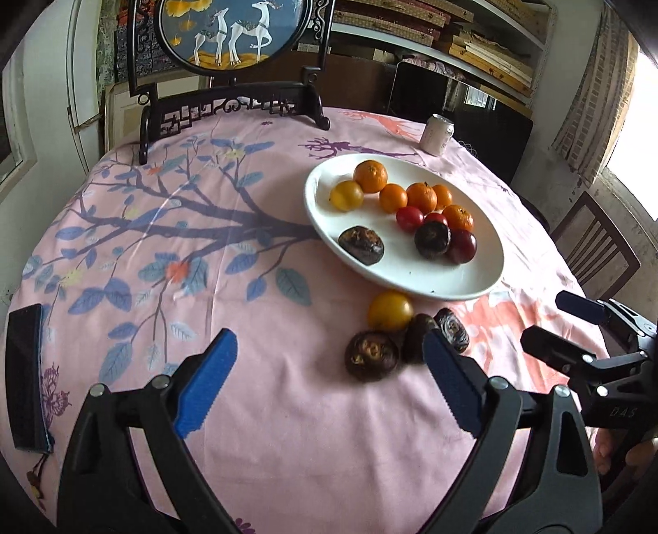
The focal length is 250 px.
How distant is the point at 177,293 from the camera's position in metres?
0.191

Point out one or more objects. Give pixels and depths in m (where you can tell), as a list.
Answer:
- yellow fruit (390,309): 0.185 m
- wooden chair (596,250)
- framed deer screen (234,37)
- dark flat case (24,377)
- white plate (411,267): 0.251 m
- drink can (438,134): 0.468 m

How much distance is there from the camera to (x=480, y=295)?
20.1cm

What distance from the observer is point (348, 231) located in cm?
23.3

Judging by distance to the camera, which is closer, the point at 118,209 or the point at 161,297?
the point at 161,297

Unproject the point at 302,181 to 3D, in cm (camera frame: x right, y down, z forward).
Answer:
(-3.5, -10.6, 32.5)

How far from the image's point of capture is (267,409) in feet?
0.486

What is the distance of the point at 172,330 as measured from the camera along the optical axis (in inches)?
6.64

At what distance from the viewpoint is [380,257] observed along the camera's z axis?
0.768 ft

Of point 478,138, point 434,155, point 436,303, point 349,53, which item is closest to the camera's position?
point 436,303

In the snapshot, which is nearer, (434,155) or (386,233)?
(386,233)

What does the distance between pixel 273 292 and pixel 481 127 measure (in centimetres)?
146.8

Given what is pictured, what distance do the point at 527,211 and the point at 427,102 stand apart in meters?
0.895

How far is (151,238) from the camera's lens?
0.744ft

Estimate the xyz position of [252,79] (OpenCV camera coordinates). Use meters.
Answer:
(-0.352, -0.838, 0.908)

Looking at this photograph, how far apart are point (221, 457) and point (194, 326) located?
10.4cm

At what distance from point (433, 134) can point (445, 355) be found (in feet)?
1.740

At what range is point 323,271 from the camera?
0.236 m
